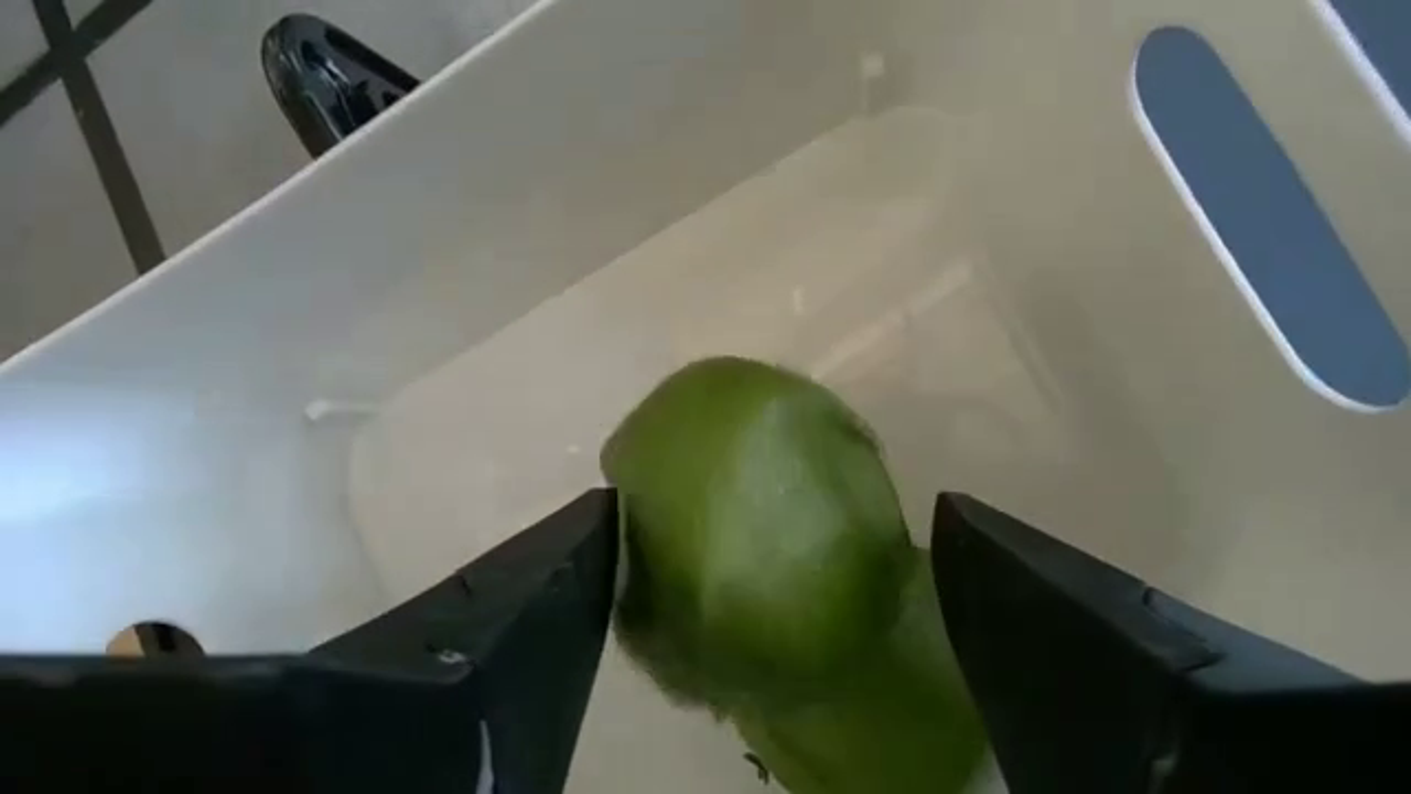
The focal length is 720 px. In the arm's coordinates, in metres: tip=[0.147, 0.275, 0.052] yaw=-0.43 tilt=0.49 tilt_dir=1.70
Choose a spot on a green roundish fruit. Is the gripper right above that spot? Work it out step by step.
Green roundish fruit: pixel (768, 550)
Where the gripper would land: (778, 531)
Error right in the picture: about 0.000 m
Error up in the picture: about -0.001 m
Picture right, in the arm's axes = (cos(yaw), sin(yaw)) = (cos(-0.43), sin(-0.43)) = (0.909, -0.417)
Picture up, in the arm's axes = (-sin(yaw), cos(yaw)) = (0.417, 0.909)
Move = error right * picture right + error up * picture up = 0.000 * (0.909, -0.417) + (-0.001) * (0.417, 0.909) = (0.000, -0.001) m
Goal = tip + move = (0.147, 0.275) + (0.000, -0.001) = (0.147, 0.274) m
Length of the move = sqrt(0.000^2 + (-0.001)^2) = 0.001 m
Lined up (within 0.02 m)? 0.001 < 0.02, so yes
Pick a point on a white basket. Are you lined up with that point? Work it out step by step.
White basket: pixel (444, 287)
Where the gripper would land: (778, 531)
Error right in the picture: about -0.071 m
Error up in the picture: about 0.045 m
Picture right, in the arm's axes = (cos(yaw), sin(yaw)) = (cos(-0.43), sin(-0.43)) = (0.909, -0.417)
Picture up, in the arm's axes = (-sin(yaw), cos(yaw)) = (0.417, 0.909)
Move = error right * picture right + error up * picture up = -0.071 * (0.909, -0.417) + 0.045 * (0.417, 0.909) = (-0.046, 0.071) m
Goal = tip + move = (0.147, 0.275) + (-0.046, 0.071) = (0.101, 0.346) m
Length of the move = sqrt((-0.046)^2 + 0.071^2) = 0.085 m
Lined up (within 0.02 m)? 0.085 >= 0.02, so no
